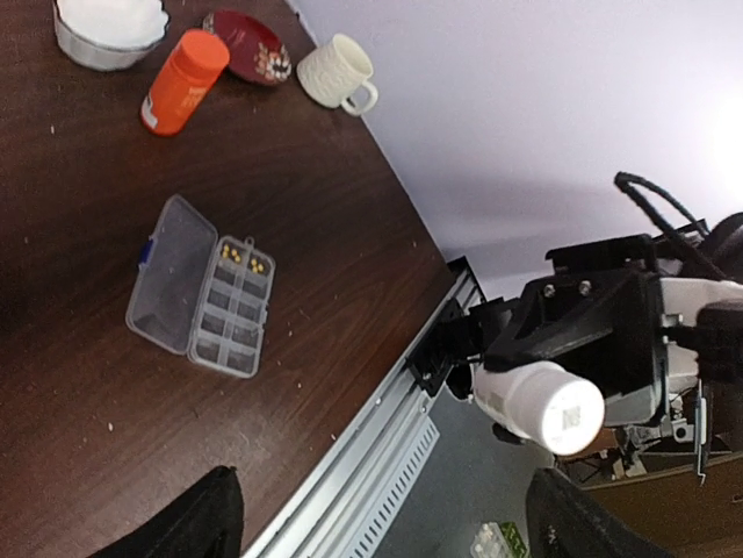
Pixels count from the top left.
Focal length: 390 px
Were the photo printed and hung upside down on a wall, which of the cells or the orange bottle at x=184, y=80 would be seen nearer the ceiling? The cells.
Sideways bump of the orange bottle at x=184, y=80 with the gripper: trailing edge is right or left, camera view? Right.
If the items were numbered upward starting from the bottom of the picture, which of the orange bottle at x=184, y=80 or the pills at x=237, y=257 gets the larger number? The orange bottle.
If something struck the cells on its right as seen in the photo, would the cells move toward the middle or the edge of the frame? The edge.
